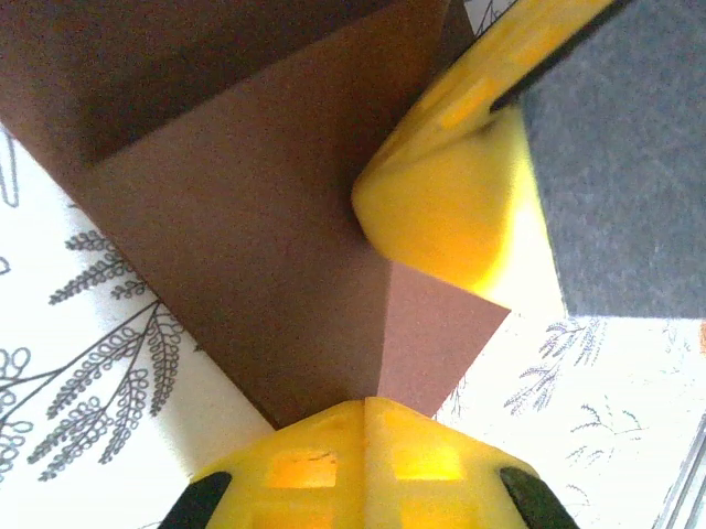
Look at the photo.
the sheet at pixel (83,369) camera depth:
63 millimeters.
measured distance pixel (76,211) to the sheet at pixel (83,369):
23 millimeters.
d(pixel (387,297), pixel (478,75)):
48 millimeters.
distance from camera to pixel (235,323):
76 millimeters.
